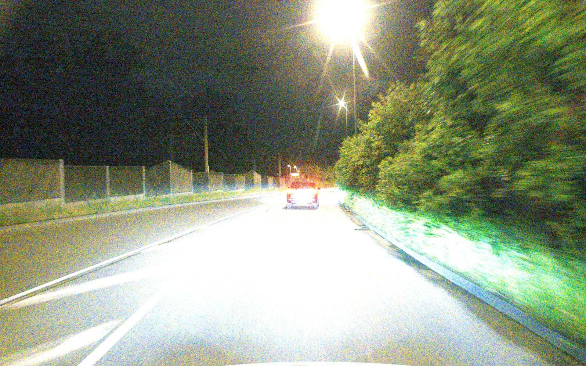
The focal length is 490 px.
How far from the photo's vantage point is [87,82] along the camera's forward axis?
256ft

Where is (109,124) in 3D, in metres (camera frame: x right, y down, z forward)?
(-26.73, -7.55, 69.80)

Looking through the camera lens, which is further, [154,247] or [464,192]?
[154,247]

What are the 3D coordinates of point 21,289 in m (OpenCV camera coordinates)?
(-3.96, 1.50, 7.06)

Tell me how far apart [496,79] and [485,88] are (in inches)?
7.0

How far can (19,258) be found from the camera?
10.2 meters

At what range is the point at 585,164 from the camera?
5.11m

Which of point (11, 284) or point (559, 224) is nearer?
point (559, 224)

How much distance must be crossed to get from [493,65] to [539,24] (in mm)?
1126

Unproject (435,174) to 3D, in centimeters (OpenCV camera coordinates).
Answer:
(305, -11, 1092)

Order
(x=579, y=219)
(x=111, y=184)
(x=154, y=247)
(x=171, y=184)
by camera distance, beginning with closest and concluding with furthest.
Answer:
(x=579, y=219), (x=154, y=247), (x=111, y=184), (x=171, y=184)

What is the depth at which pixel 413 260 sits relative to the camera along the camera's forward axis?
9.89m

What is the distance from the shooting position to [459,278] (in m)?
7.66

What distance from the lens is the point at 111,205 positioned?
23536 millimetres

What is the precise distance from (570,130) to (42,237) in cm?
1377

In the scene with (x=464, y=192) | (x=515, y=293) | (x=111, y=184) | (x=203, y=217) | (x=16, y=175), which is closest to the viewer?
(x=515, y=293)

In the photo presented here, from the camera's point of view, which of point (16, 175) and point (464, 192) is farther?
point (16, 175)

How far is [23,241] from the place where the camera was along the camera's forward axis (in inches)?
516

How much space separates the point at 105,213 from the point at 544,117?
2080 cm

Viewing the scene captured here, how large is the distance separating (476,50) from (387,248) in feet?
21.3

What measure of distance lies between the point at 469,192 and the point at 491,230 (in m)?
0.90

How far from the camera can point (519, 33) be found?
5646 mm

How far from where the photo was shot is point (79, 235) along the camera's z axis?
14.6 meters
